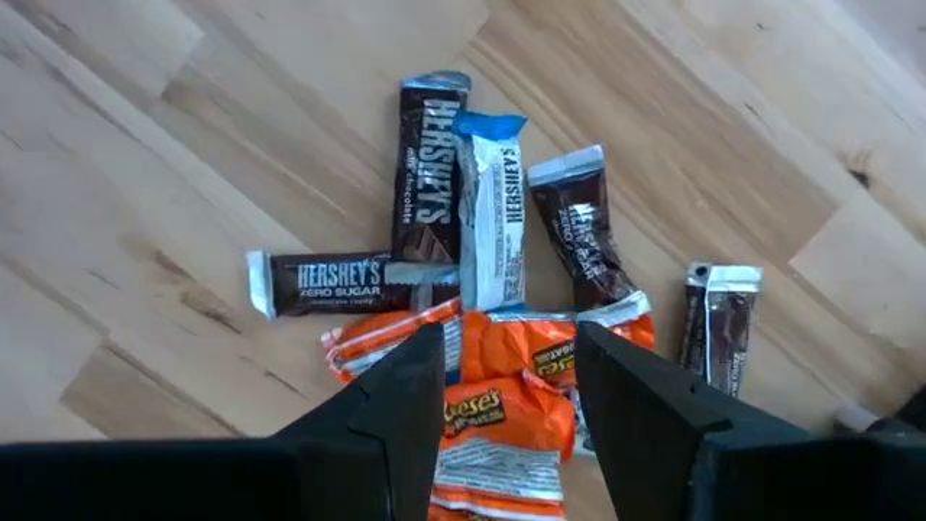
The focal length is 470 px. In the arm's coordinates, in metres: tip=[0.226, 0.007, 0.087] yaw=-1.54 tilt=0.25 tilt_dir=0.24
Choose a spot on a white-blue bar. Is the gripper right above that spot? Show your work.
White-blue bar: at (492, 217)
Going straight down, the gripper lands at: (509, 281)
Gap right in the picture ≈ -0.007 m
Gap up in the picture ≈ 0.026 m
Picture right, in the arm's axes = (cos(yaw), sin(yaw)) = (cos(-1.54), sin(-1.54)) = (0.031, -1.000)
Picture up, in the arm's axes = (-sin(yaw), cos(yaw)) = (1.000, 0.031)
Move = gap right × picture right + gap up × picture up = -0.007 × (0.031, -1.000) + 0.026 × (1.000, 0.031) = (0.026, 0.008) m
Target = tip + move = (0.226, 0.007) + (0.026, 0.008) = (0.252, 0.015) m
Length of the move = √(0.026² + 0.008²) = 0.027 m
Lined up (within 0.02 m)? 0.027 ≥ 0.02, so no
